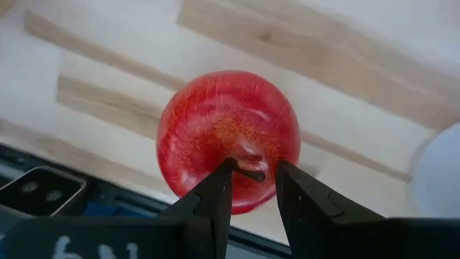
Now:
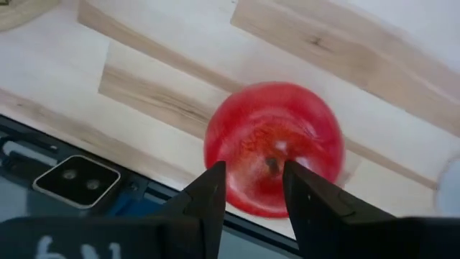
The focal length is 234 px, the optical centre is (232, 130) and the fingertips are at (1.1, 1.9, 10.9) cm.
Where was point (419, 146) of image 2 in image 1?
[386, 138]
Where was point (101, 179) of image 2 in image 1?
[64, 190]
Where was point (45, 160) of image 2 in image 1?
[11, 174]
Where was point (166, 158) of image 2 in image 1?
[131, 164]
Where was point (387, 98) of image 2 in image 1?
[346, 90]
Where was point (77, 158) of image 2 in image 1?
[39, 170]
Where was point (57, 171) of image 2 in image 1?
[16, 184]
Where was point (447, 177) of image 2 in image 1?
[418, 168]
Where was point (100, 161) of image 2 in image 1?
[66, 171]
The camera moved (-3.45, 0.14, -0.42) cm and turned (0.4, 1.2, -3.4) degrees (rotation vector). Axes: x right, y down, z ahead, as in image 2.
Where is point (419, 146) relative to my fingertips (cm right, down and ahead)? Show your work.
Match in image 1: (386, 138)
Lens distortion: small
Corrected for the turn = (386, 138) rotated by (-0.4, -1.2, 3.4) degrees = (378, 148)
Parallax in x = 378 - 419 = -41 px
Pixels from centre = 378 - 232 = 146 px
Depth = (focal length · move right - pixels from centre · move ahead) / parallax = (234 · (-3.45) - 146 · (-0.42)) / (-41) = (-807.3 - (-61.32)) / (-41) = -745.98 / (-41) = 18.2 cm
Right of the camera ≈ 14.7 cm
Down from the camera ≈ 1.2 cm
From the fingertips = (right, down, depth) - fingertips = (14.7, 1.2, 18.2) - (1.1, 1.9, 10.9) = (13.6, -0.7, 7.3) cm
Between the fingers? no
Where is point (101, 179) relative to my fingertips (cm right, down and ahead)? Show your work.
Match in image 1: (64, 190)
Lens distortion: small
Corrected for the turn = (64, 190) rotated by (-0.4, -1.2, 3.4) degrees = (53, 182)
Parallax in x = 53 - 101 = -48 px
Pixels from centre = 53 - 232 = -179 px
Depth = (focal length · move right - pixels from centre · move ahead) / parallax = (234 · (-3.45) - (-179) · (-0.42)) / (-48) = (-807.3 - 75.18) / (-48) = -882.48 / (-48) = 18.4 cm
Right of the camera = (x - centre x) · depth / focal length = (101 - 232) · 18.4 / 234 = -10.3 cm
Down from the camera = (y - centre y) · depth / focal length = (179 - 130) · 18.4 / 234 = 3.9 cm
From the fingertips = (right, down, depth) - fingertips = (-10.3, 3.9, 18.4) - (1.1, 1.9, 10.9) = (-11.4, 2.0, 7.5) cm
Between the fingers? no
